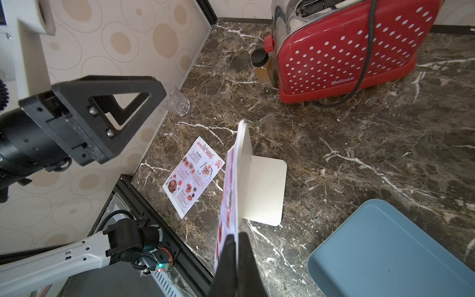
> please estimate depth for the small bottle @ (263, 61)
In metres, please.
0.409 metres
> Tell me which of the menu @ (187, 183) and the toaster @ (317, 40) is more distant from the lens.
the menu
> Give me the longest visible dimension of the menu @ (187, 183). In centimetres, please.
20.9 centimetres
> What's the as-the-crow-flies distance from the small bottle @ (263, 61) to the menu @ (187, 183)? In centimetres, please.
39.7 centimetres
